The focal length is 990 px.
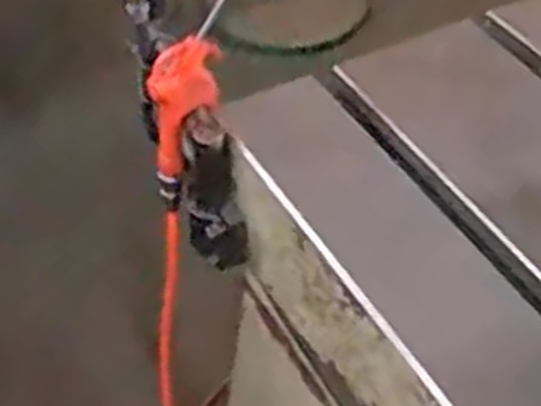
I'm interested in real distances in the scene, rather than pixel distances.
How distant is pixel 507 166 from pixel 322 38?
1.541 metres

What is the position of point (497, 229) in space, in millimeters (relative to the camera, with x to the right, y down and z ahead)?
(169, 20, 771)

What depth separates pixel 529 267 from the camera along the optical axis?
76.6cm

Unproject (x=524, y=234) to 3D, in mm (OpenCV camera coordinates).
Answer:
(195, 24, 794)

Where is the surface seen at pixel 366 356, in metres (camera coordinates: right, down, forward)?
(0.074, 0.119, 0.789)

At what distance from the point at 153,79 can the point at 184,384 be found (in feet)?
3.119

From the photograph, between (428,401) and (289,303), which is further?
(289,303)

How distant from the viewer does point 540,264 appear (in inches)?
30.50

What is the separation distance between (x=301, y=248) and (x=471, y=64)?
0.248 m

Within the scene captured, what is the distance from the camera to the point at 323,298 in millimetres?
812

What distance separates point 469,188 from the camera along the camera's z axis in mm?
823

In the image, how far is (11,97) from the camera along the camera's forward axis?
2.107 m

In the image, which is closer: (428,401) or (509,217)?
(428,401)

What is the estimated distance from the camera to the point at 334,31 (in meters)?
2.349

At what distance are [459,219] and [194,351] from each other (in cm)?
98.4

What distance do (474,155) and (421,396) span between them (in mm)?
221

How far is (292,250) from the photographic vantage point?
82.8cm

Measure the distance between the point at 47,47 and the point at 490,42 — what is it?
4.640 ft

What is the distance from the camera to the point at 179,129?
0.867 meters

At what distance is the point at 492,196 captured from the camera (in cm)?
81.6
